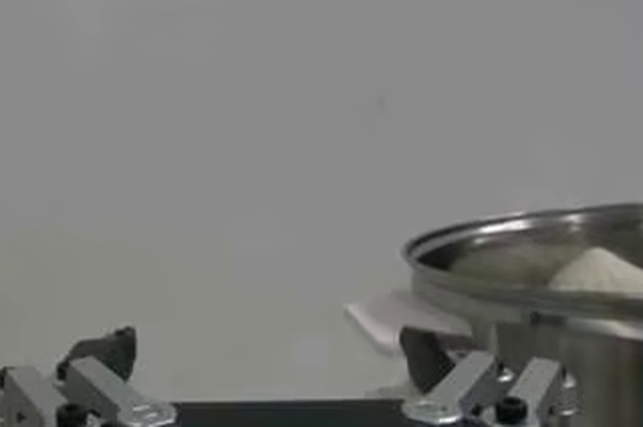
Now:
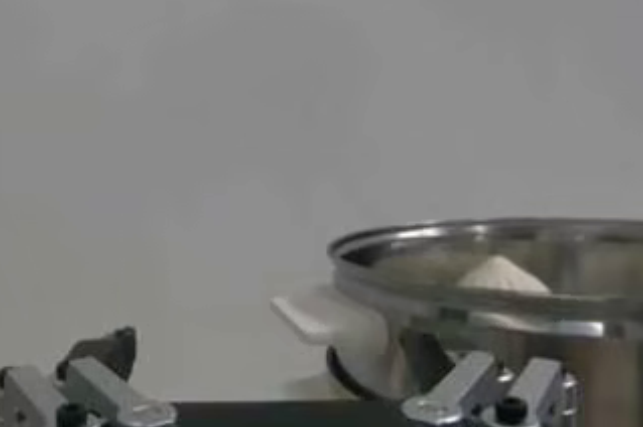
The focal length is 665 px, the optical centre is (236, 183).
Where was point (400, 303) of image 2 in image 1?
[486, 308]
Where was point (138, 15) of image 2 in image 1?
[196, 18]
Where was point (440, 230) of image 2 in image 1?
[528, 222]
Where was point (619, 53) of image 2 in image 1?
out of view
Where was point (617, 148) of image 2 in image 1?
out of view
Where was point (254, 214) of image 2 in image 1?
[329, 215]
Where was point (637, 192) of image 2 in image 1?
out of view
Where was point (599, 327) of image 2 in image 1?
out of view
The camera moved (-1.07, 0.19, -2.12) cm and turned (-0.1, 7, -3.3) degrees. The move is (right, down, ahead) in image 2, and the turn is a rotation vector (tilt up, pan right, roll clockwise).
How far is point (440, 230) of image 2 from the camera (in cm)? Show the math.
In image 1: (528, 222)
Lens distortion: small
Without the rotation = (528, 222) rotated by (0.1, -7, 3.3) degrees = (433, 233)
Parallax in x = 433 - 440 = -7 px, too small to triangulate
Depth ≈ 52.1 cm
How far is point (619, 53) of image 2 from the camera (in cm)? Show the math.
In image 1: out of view, so can't triangulate
Depth ≈ 73.4 cm
